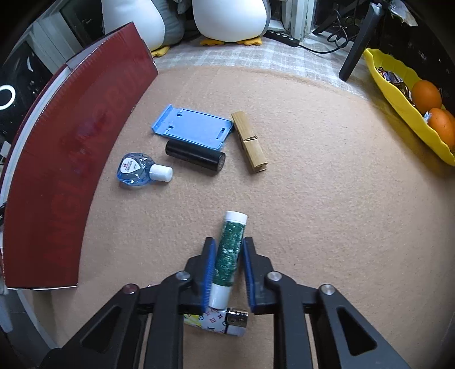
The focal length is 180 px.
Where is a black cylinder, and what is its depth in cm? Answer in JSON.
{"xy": [195, 154], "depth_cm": 13.7}
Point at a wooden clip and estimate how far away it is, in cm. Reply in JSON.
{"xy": [248, 141], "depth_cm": 13.7}
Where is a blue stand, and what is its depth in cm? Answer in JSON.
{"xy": [193, 126], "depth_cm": 15.6}
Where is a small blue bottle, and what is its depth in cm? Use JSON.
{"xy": [139, 170], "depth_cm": 13.7}
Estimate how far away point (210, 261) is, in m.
0.10
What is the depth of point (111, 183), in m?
0.15
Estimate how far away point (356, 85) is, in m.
0.16
